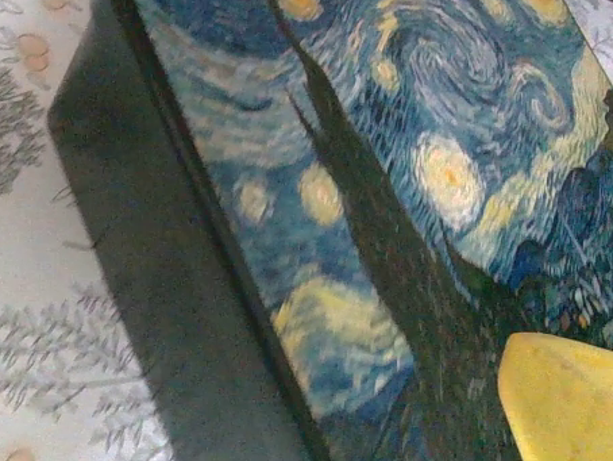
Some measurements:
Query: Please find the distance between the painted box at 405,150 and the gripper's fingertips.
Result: The straight-line distance between the gripper tips and the painted box at 405,150 is 9.2 cm.
